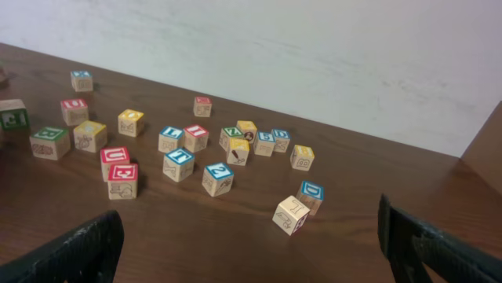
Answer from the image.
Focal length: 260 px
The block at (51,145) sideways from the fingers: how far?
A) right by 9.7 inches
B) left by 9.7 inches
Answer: B
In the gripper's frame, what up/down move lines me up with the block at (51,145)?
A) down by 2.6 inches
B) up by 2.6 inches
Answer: A
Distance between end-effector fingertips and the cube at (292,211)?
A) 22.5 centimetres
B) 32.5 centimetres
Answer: A
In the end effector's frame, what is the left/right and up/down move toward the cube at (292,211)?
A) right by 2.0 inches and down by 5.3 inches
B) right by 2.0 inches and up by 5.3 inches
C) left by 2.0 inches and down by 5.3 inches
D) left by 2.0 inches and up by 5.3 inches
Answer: A
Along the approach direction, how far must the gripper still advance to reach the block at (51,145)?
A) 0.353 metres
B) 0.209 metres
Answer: B
